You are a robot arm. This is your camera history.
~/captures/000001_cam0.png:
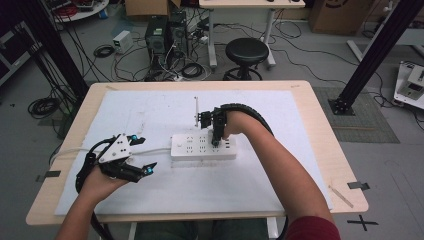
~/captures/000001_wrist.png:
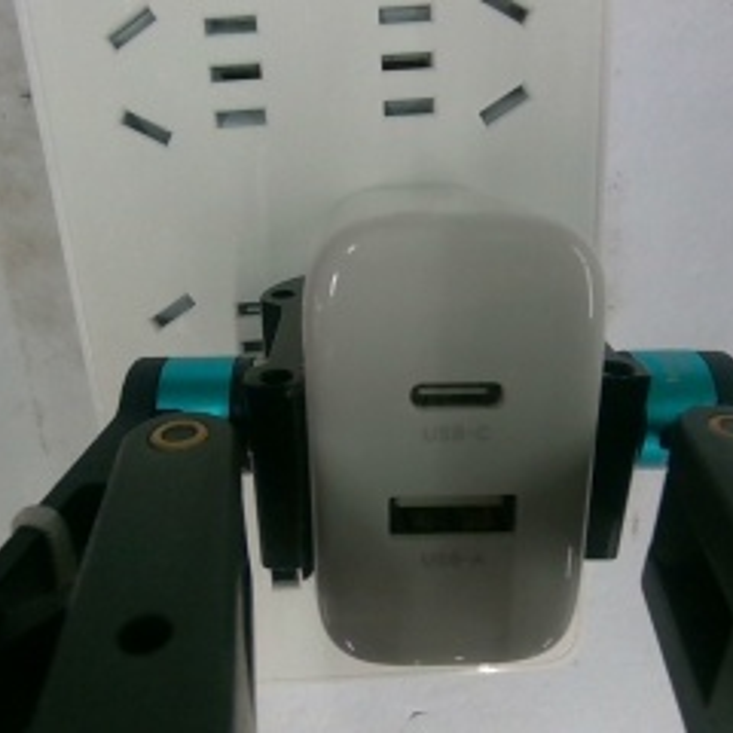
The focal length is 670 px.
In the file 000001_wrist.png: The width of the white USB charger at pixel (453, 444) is 0.029m.
